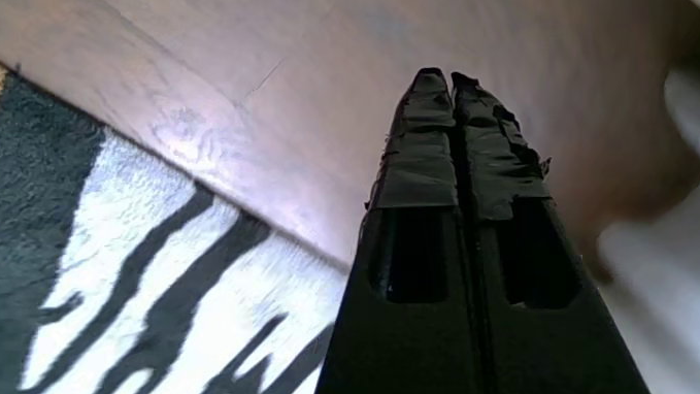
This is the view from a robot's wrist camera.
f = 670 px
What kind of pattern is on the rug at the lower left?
Dark, zebra-like stripes on white
How much distance lies between the patterned rug at pixel <33, 297> and the surface at <335, 50>, point to point?
374 mm
Tell me: the surface at <647, 29> or the surface at <206, 94>, which is nearer the camera?
The surface at <206, 94>
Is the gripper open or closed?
The gripper is closed or nearly closed, with only a thin gap between its fingers.
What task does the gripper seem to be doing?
No clear task; it's holding nothing above the floor
